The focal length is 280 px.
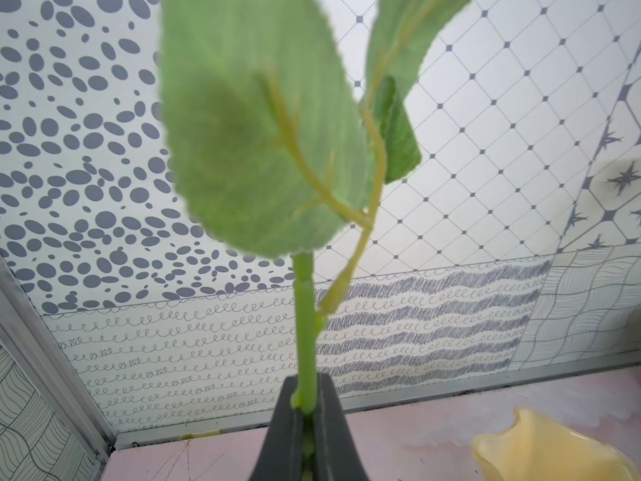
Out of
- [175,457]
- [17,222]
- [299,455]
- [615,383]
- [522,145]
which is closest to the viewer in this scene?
[299,455]

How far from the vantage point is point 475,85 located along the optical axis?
1.103ft

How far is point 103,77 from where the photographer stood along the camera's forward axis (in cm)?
26.6

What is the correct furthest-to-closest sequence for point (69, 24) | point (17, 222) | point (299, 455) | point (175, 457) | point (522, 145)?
1. point (175, 457)
2. point (522, 145)
3. point (17, 222)
4. point (69, 24)
5. point (299, 455)

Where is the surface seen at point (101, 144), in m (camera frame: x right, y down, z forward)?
(-0.241, -0.099, 0.292)

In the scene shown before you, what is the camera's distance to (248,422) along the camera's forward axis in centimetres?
52.6

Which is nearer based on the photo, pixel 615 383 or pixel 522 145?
pixel 522 145

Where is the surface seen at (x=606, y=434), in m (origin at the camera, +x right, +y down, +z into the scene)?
(0.481, 0.306, 0.509)

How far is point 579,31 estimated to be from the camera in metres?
0.329

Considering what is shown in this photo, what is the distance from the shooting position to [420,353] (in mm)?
547

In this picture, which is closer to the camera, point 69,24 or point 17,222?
point 69,24

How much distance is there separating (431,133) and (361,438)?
0.473m

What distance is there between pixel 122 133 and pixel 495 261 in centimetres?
54.8

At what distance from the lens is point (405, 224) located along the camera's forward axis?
1.341ft

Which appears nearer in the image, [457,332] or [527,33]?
[527,33]

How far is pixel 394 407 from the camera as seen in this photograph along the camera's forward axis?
0.546 metres

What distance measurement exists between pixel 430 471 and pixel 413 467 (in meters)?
0.026

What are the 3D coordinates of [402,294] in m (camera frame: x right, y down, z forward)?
(0.133, 0.081, 0.469)

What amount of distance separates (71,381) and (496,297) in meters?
0.712

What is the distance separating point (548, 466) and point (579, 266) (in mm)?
342

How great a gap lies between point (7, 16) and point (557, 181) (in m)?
0.657

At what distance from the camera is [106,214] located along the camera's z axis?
32.8 centimetres

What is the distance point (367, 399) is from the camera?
0.563 meters
